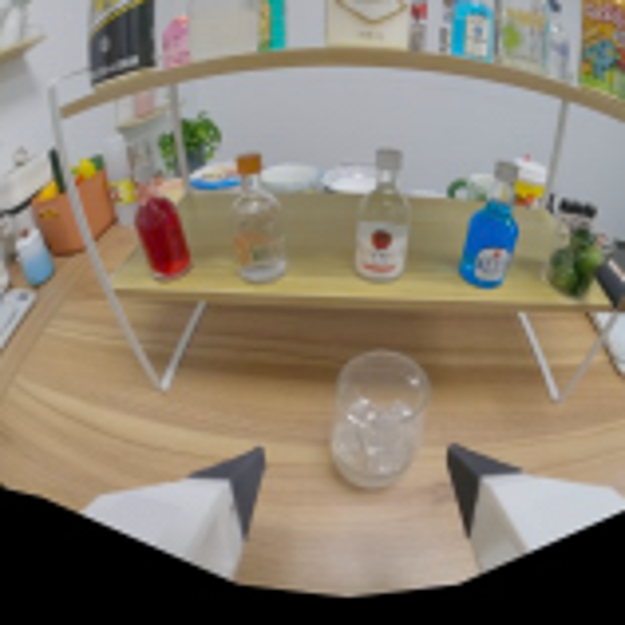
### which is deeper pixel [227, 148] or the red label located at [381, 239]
pixel [227, 148]

